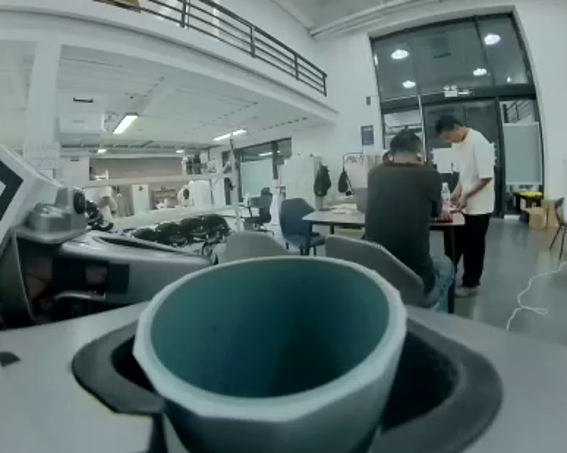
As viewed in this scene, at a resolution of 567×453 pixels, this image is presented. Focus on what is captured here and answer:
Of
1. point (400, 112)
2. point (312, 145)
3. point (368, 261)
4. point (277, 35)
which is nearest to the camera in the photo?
point (368, 261)

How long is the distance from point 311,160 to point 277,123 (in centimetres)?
130.5

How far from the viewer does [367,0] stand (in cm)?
328.8

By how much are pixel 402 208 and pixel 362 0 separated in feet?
18.261

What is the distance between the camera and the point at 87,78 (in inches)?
74.39

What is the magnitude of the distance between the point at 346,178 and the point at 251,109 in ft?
8.551

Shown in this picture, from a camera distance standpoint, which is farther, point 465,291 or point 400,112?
point 400,112

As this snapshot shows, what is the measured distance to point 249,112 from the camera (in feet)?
13.992

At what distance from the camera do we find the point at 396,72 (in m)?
4.087

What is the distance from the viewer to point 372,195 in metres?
1.057

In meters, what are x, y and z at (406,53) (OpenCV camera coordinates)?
(2.886, -3.852, 3.811)

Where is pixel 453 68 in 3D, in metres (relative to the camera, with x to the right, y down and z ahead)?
(3.697, -3.231, 3.352)

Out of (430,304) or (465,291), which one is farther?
(465,291)

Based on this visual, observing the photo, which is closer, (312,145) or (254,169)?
(312,145)

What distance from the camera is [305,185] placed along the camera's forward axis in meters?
5.334

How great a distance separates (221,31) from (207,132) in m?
2.711

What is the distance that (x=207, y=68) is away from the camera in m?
2.138

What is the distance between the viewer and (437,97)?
3737 mm

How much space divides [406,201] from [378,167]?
24.7 cm

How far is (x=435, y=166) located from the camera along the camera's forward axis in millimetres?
4194

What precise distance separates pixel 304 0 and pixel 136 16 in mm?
4177

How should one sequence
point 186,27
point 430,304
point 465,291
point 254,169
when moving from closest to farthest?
point 430,304 < point 465,291 < point 186,27 < point 254,169

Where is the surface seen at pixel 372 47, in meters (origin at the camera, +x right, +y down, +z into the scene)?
(2.238, -4.267, 4.180)
